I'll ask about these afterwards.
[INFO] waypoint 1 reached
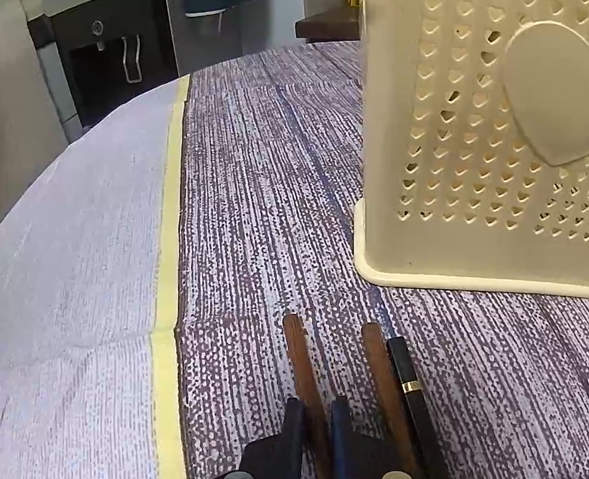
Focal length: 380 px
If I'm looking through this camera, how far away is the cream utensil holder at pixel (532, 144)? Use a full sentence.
The distance between the lens and the cream utensil holder at pixel (532, 144) is 10.3 centimeters.

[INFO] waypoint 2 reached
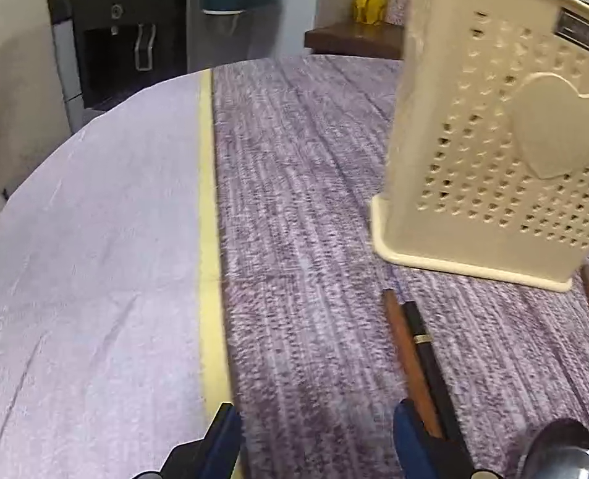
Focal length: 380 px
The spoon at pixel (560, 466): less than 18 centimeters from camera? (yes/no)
Yes

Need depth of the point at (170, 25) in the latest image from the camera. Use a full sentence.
In camera coordinates, the point at (170, 25) in the latest image has a depth of 60.0 centimeters.

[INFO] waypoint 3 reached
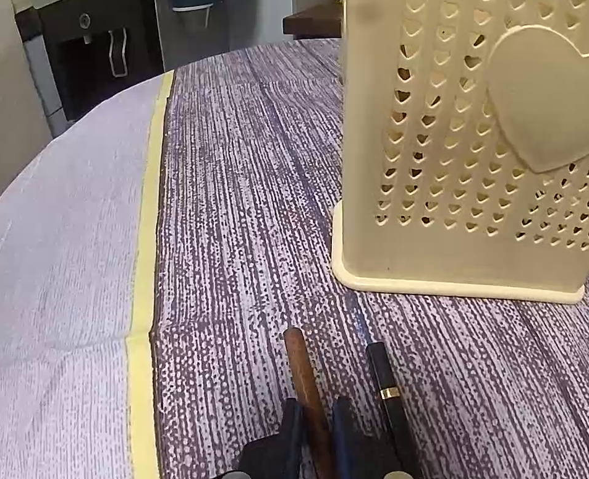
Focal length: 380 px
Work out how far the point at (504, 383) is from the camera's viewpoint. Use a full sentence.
The distance from the camera to the point at (504, 383) is 12.3 centimeters.

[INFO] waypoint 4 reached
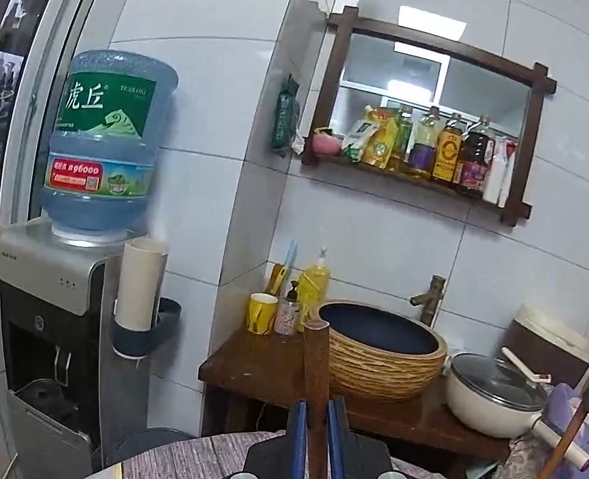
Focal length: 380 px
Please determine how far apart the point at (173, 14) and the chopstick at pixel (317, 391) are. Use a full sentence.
The real-world distance between the point at (173, 14) and the chopstick at pixel (317, 391) is approximately 103.6 centimeters.

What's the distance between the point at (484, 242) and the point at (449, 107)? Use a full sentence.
The actual distance between the point at (484, 242) and the point at (449, 107) is close to 45.0 centimeters.

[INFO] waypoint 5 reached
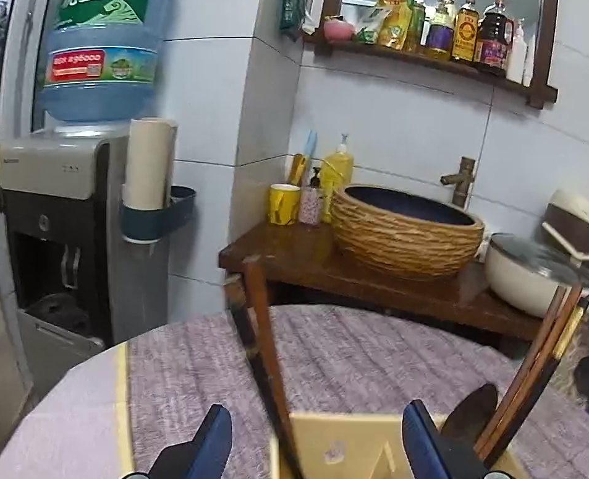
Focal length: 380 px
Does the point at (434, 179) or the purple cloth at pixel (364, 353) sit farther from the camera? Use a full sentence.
Ranking the point at (434, 179) and the purple cloth at pixel (364, 353) by depth, the farther comes out as the point at (434, 179).

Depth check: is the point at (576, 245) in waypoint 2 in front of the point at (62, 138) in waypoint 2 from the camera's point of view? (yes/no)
Yes

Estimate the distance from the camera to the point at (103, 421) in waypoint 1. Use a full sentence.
The camera sees the point at (103, 421) in waypoint 1 at a depth of 12.0 centimeters.

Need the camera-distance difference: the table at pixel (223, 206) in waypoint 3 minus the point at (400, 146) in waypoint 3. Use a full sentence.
Along the optical axis, the table at pixel (223, 206) in waypoint 3 is offset behind the point at (400, 146) in waypoint 3 by 8.9 centimeters.

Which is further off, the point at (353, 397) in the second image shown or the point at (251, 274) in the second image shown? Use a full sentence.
For the point at (353, 397) in the second image shown versus the point at (251, 274) in the second image shown, the deeper object is the point at (251, 274) in the second image shown.

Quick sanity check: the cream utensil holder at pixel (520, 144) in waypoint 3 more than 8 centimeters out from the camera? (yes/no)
Yes

